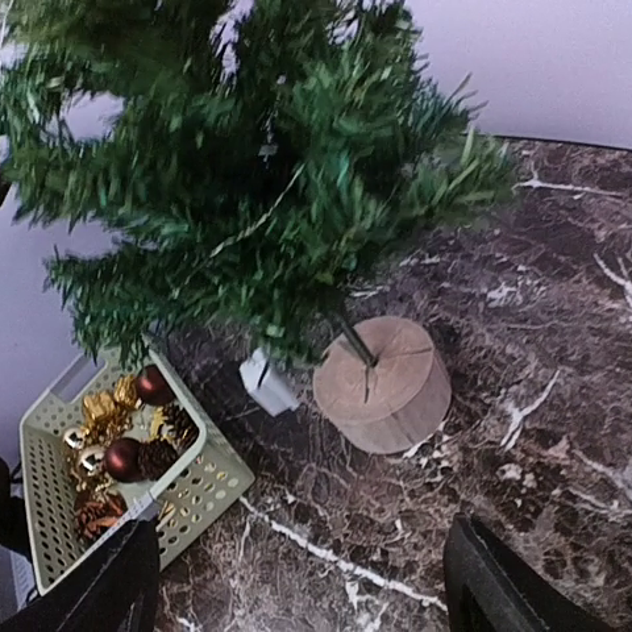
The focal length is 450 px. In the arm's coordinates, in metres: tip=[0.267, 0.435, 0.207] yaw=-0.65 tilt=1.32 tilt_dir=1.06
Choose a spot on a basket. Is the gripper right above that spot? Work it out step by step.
Basket: at (208, 479)
Spot straight below the gripper: (462, 627)
Offset right in the image ≈ -0.164 m
Offset up in the image ≈ 0.125 m
Image right, in the arm's axes = (cos(yaw), sin(yaw)) = (cos(-0.65), sin(-0.65)) = (0.796, -0.605)
Image up, in the arm's axes = (-sin(yaw), cos(yaw)) = (0.605, 0.796)
Move = offset right × image right + offset up × image up = -0.164 × (0.796, -0.605) + 0.125 × (0.605, 0.796) = (-0.055, 0.199) m
Target = tip + move = (0.267, 0.435) + (-0.055, 0.199) = (0.212, 0.634) m
Distance to move = √((-0.055)² + 0.199²) = 0.206 m
Lined up (within 0.02 m)? 0.206 ≥ 0.02, so no
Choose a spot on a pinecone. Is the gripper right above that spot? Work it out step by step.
Pinecone: at (158, 454)
Spot straight below the gripper: (462, 627)
Offset right in the image ≈ -0.237 m
Offset up in the image ≈ 0.169 m
Image right, in the arm's axes = (cos(yaw), sin(yaw)) = (cos(-0.65), sin(-0.65)) = (0.796, -0.605)
Image up, in the arm's axes = (-sin(yaw), cos(yaw)) = (0.605, 0.796)
Move = offset right × image right + offset up × image up = -0.237 × (0.796, -0.605) + 0.169 × (0.605, 0.796) = (-0.086, 0.278) m
Target = tip + move = (0.267, 0.435) + (-0.086, 0.278) = (0.181, 0.713) m
Distance to move = √((-0.086)² + 0.278²) = 0.291 m
Lined up (within 0.02 m)? 0.291 ≥ 0.02, so no
